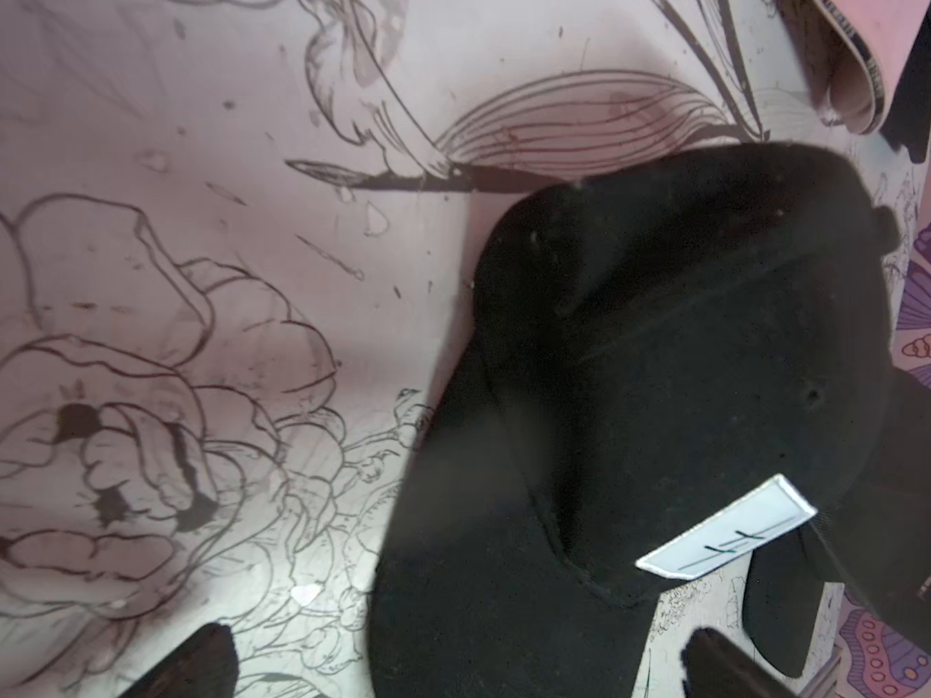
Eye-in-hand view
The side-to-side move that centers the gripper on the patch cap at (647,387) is 52 mm to the right.
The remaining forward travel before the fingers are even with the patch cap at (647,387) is 54 mm.
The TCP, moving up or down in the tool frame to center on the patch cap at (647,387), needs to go 30 mm up.
